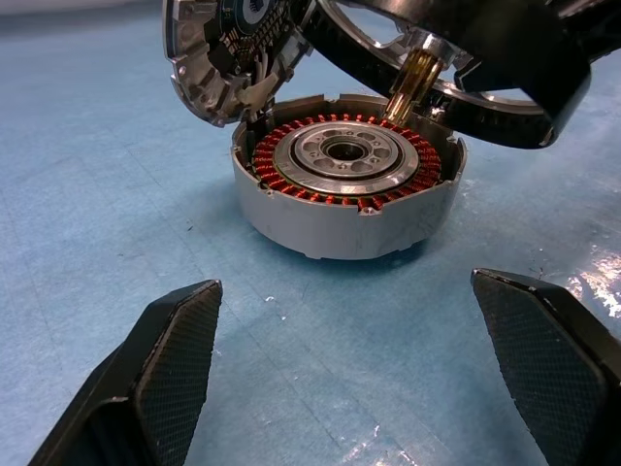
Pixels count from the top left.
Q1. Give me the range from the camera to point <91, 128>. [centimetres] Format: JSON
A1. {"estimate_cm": 22.5}

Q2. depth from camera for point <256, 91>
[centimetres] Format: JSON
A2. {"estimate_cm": 15.6}

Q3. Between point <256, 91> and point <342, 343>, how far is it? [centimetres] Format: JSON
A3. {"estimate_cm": 10.5}

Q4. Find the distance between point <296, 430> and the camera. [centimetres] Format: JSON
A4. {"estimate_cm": 10.1}

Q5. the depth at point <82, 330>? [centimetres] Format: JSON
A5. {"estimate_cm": 12.2}

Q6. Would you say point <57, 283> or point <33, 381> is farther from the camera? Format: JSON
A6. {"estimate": "point <57, 283>"}

